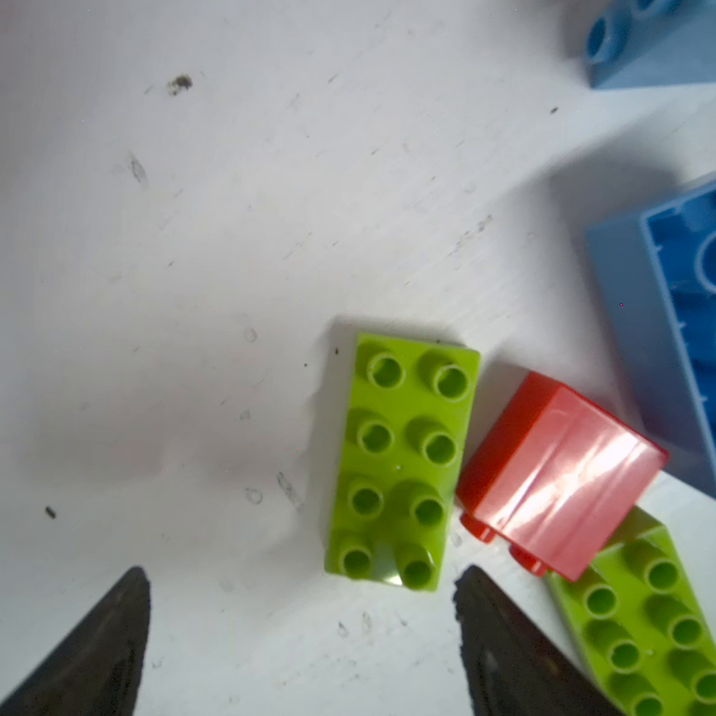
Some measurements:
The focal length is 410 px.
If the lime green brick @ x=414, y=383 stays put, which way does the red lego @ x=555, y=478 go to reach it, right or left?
left
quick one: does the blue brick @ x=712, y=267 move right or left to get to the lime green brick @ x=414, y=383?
left
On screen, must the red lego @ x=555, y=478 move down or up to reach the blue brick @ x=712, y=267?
up
